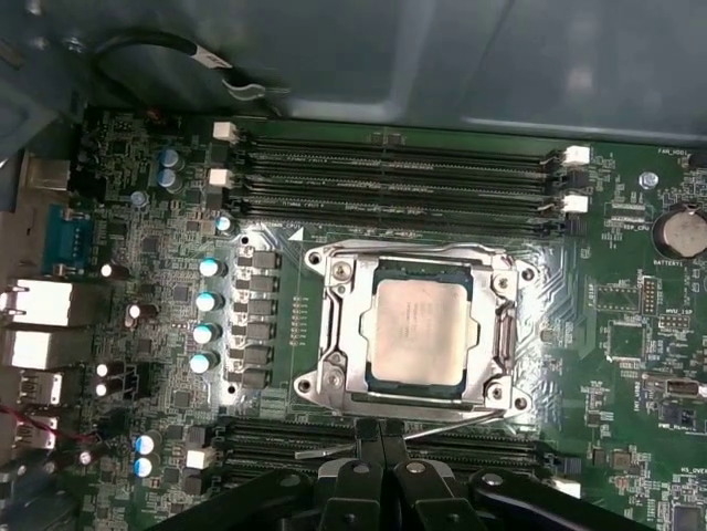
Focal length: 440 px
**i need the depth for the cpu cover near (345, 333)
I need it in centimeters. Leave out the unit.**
18.7

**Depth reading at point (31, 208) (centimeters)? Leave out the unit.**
17.5

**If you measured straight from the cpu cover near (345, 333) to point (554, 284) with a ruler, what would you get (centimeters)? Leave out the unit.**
9.4

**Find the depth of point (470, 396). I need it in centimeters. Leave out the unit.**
18.3

